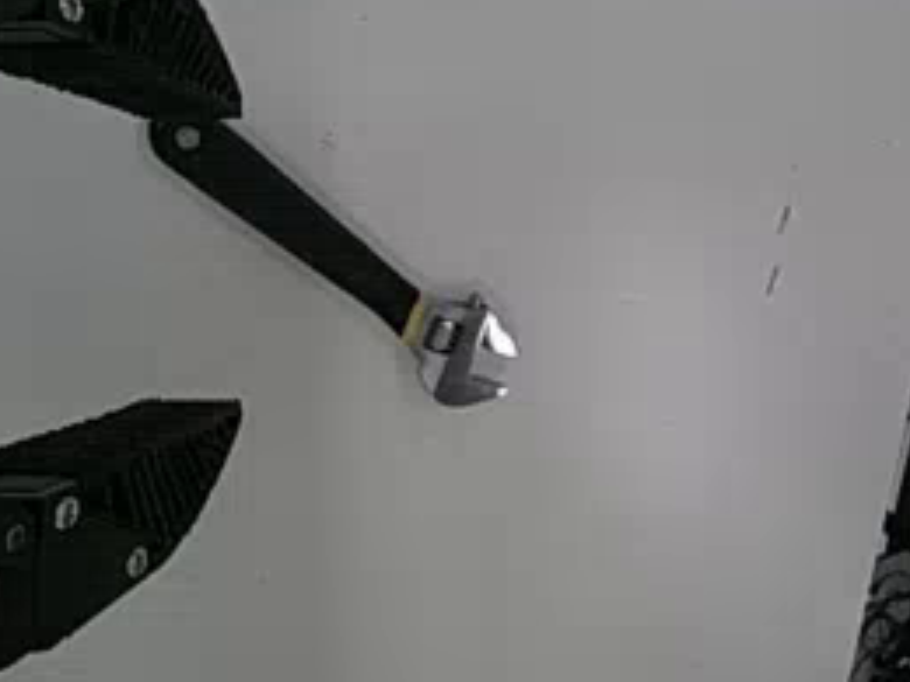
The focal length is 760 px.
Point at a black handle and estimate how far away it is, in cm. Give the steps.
Pixel: (201, 148)
Opposite edges: (270, 237), (303, 193)
Span in pixels = sqrt((303 - 270)^2 + (237 - 193)^2) = 55 px
Real span ≈ 2.2 cm
Distance = focal length * real span / span in pixels = 760 * 2.2 / 55 = 30.4 cm
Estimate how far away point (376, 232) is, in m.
0.325
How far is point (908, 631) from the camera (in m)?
2.113
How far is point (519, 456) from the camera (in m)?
0.397
